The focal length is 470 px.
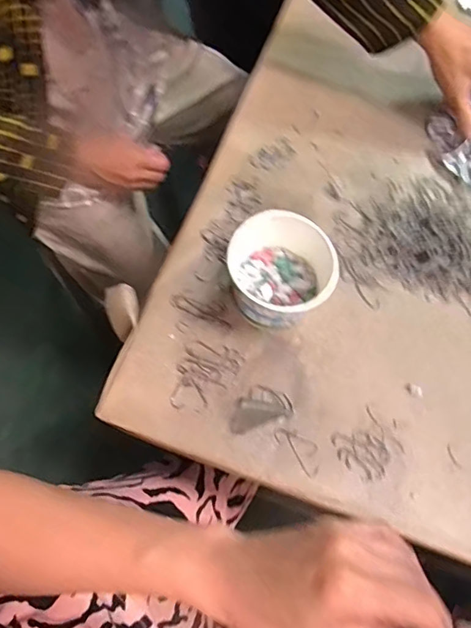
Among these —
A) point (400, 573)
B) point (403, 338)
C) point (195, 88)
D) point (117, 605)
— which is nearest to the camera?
point (400, 573)

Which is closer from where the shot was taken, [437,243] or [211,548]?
[211,548]

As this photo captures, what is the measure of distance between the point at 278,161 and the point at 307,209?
6.8 cm

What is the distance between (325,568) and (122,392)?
25.0 cm

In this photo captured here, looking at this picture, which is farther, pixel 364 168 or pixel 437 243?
pixel 364 168

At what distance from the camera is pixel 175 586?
27.4 cm

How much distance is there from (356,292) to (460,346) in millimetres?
113

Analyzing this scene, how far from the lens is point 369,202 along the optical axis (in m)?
0.519

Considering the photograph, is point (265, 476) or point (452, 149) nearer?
point (265, 476)

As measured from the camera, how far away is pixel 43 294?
1.250 m

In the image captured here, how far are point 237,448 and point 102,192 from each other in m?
0.410

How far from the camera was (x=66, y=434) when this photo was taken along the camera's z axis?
1.196m

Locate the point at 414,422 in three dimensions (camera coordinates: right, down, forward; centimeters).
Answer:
(16.5, 10.0, 43.7)

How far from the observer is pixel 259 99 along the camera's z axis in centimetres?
56.1

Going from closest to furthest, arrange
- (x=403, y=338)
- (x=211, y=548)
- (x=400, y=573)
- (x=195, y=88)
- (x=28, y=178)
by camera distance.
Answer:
1. (x=400, y=573)
2. (x=211, y=548)
3. (x=403, y=338)
4. (x=28, y=178)
5. (x=195, y=88)

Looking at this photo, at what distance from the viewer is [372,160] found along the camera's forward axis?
21.46 inches

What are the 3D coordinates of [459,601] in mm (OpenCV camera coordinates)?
(474, 609, 1000)

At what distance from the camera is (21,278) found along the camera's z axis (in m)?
1.232

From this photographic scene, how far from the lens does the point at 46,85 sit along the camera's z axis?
56.5 centimetres

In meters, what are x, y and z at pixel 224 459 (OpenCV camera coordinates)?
(-0.010, 0.129, 0.420)

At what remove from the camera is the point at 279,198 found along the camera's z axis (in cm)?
52.2

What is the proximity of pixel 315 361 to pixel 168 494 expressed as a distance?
0.773 ft

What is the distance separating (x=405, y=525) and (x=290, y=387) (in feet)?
0.492
